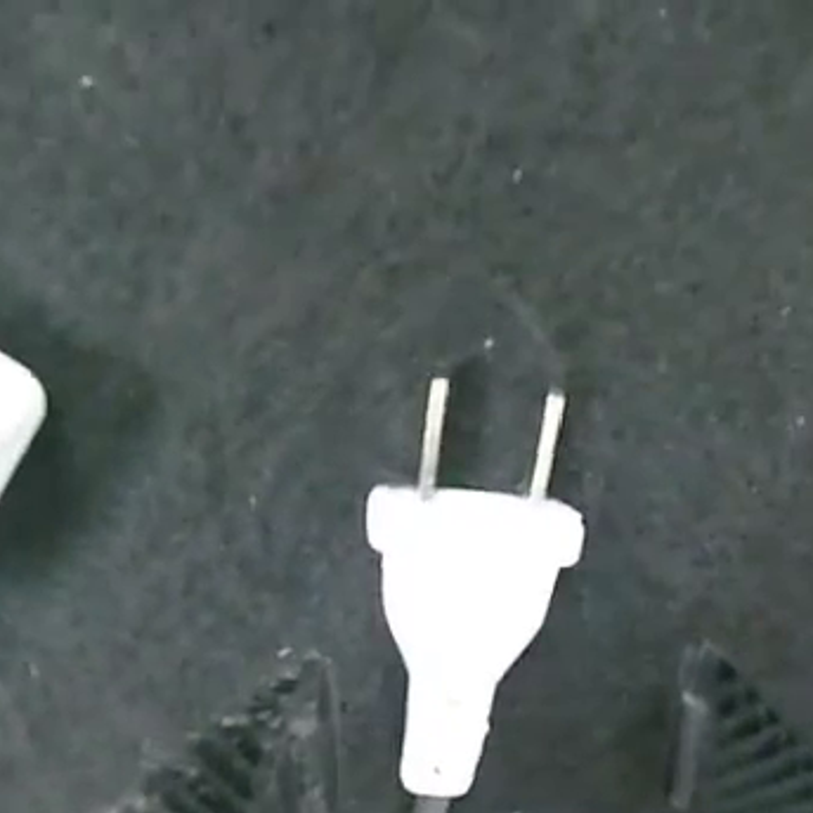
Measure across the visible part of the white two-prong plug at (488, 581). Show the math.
Actual span ≈ 2.1 cm
Edge pixels: (383, 596), (559, 572)
Apparent span = √((559 - 383)² + (596 - 572)²) = 178 px
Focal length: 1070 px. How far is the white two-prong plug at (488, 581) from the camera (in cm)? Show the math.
Distance = focal length · actual span / apparent span = 1070 · 2.1 / 178 = 12.6 cm
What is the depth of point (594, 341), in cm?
12.3
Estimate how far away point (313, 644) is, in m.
0.133
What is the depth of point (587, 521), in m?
0.130
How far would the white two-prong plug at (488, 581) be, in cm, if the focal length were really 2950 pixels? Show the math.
Distance = focal length · actual span / apparent span = 2950 · 2.1 / 178 = 34.8 cm
